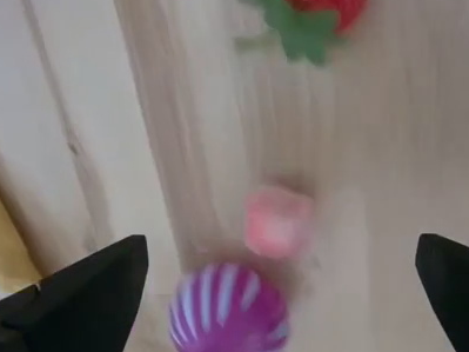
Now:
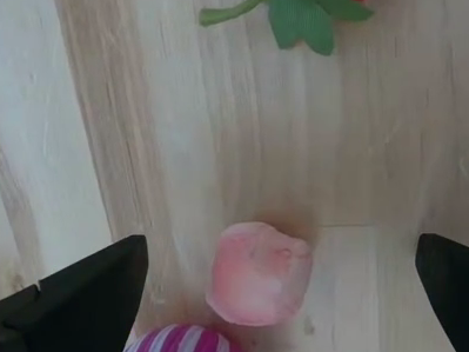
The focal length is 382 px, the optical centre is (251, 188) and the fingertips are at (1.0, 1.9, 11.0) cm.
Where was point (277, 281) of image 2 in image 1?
[292, 227]
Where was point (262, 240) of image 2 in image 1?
[281, 198]
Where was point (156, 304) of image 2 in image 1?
[201, 253]
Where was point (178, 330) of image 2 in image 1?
[219, 269]
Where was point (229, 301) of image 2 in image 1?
[259, 241]
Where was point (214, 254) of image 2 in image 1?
[244, 212]
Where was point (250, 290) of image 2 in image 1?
[274, 232]
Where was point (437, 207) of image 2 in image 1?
[403, 166]
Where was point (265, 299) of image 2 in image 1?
[284, 238]
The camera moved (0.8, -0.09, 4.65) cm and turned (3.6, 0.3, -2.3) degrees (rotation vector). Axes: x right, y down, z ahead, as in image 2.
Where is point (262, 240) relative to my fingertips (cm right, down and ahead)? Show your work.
Same point in image 1: (281, 198)
Lens distortion: small
With the camera's turn undone = (281, 198) rotated by (-3.6, -0.3, 2.3) degrees = (278, 223)
Shift in y = 223 - 240 = -17 px
Pixels from centre = 223 - 188 = 35 px
Depth = (focal length × move down - pixels from centre × move ahead) / shift = (382 × (-0.09) - 35 × 4.65) / (-17) = (-34.38 - 162.75) / (-17) = -197.13 / (-17) = 11.6 cm
Right of the camera = (x - centre x) × depth / focal length = (262 - 251) × 11.6 / 382 = 0.3 cm
Down from the camera = (y - centre y) × depth / focal length = (240 - 188) × 11.6 / 382 = 1.6 cm
From the fingertips = (right, down, depth) - fingertips = (0.3, 1.6, 11.6) - (1.0, 1.9, 11.0) = (-0.7, -0.3, 0.6) cm
Would closing now pinch that exact spot? maybe
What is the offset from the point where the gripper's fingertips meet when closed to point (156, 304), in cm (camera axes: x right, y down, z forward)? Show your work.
Same point in image 1: (201, 253)
Lens distortion: small
With the camera's turn undone = (201, 253) rotated by (-3.6, -0.3, 2.3) degrees = (195, 276)
Shift in x = 195 - 156 = 39 px
Pixels from centre = 195 - 251 = -56 px
Depth = (focal length × move right - pixels from centre × move ahead) / shift = (382 × 0.8 - (-56) × 4.65) / 39 = (305.6 - (-260.4)) / 39 = 566 / 39 = 14.5 cm
Right of the camera = (x - centre x) × depth / focal length = (156 - 251) × 14.5 / 382 = -3.6 cm
Down from the camera = (y - centre y) × depth / focal length = (304 - 188) × 14.5 / 382 = 4.4 cm
From the fingertips = (right, down, depth) - fingertips = (-3.6, 4.4, 14.5) - (1.0, 1.9, 11.0) = (-4.6, 2.5, 3.5) cm
Would closing now pinch that exact spot? no
